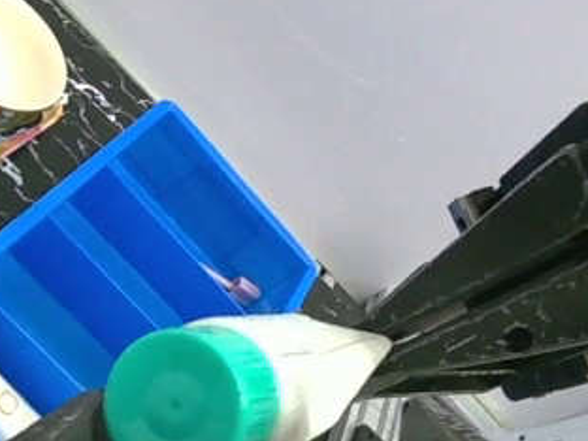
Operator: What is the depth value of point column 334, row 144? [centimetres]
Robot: Point column 334, row 144 sits about 81.8 centimetres away.
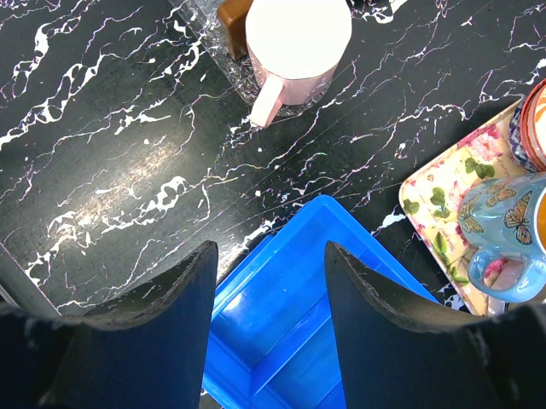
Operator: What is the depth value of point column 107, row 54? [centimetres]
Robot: Point column 107, row 54 sits about 36.8 centimetres away.
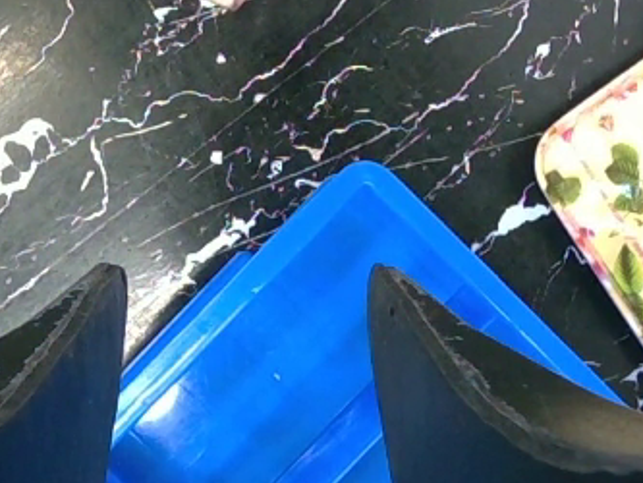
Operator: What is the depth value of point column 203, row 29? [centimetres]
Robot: Point column 203, row 29 sits about 36.5 centimetres away.
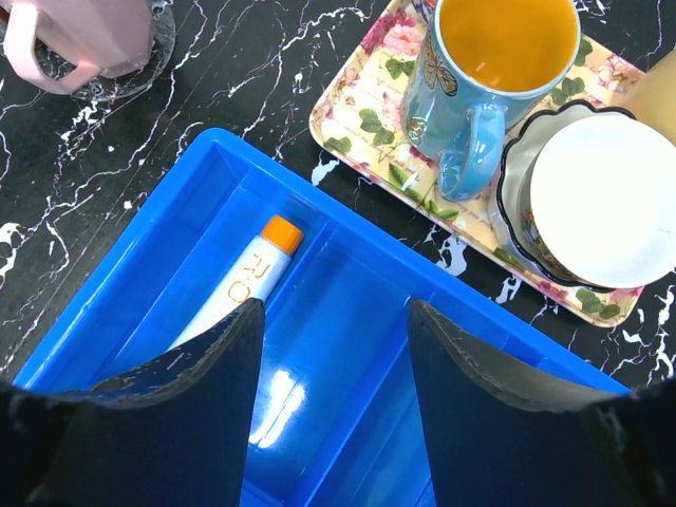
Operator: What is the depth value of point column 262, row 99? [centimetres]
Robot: Point column 262, row 99 sits about 34.2 centimetres away.
